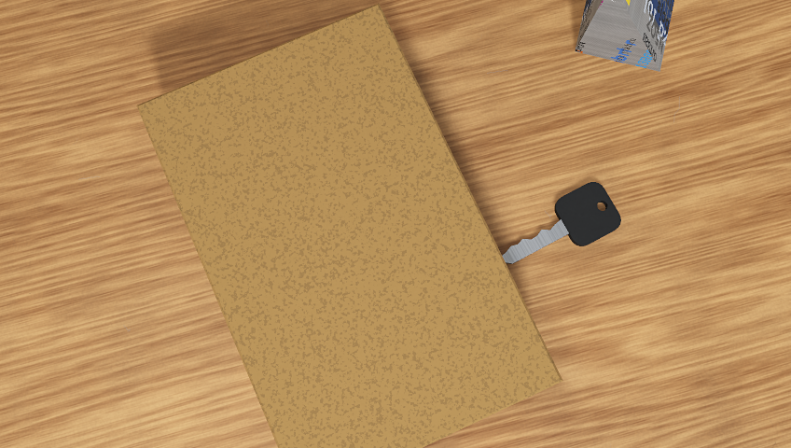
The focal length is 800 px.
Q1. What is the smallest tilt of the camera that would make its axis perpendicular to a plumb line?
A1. About 79°.

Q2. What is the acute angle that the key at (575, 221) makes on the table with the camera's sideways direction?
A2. About 28°.

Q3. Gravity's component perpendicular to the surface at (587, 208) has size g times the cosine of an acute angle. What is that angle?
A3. About 0°.

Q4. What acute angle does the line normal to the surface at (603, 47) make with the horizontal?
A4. About 0°.

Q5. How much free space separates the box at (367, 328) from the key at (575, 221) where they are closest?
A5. About 0.7 cm.

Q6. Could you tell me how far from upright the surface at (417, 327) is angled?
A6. About 90°.

